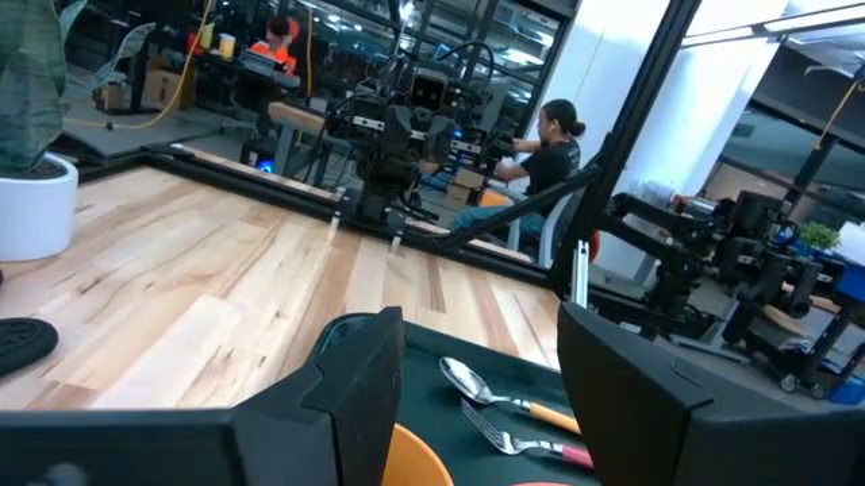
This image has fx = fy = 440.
[request] Tool tip moves 4 inches along its heading. Still short of the green plant at <34, 78> afterwards?
a. Yes
b. No
[reply] a. Yes
[request] Tell me how to nudge the arm so it's aiming right at the green plant at <34, 78>.
a. left 12.3 inches and up 2.5 inches
b. right 12.3 inches and down 2.5 inches
c. right 12.3 inches and up 2.5 inches
d. left 12.3 inches and down 2.5 inches
[reply] a. left 12.3 inches and up 2.5 inches
